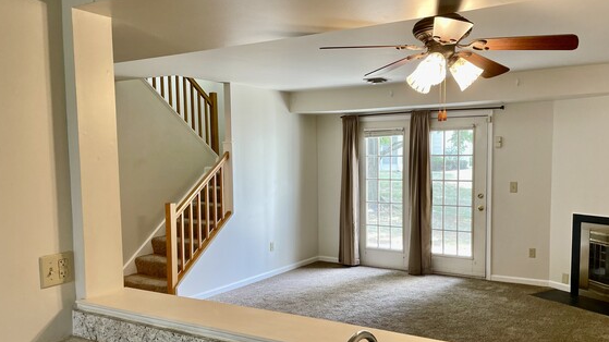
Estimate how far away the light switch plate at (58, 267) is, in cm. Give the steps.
Edges: (56, 253), (56, 286)
Real size ≈ 11.5 cm
Size in pixels = 286 - 253 = 33 px
Focal length ≈ 490 px
Depth = focal length * real size / size in pixels = 490 * 11.5 / 33 = 170.8 cm
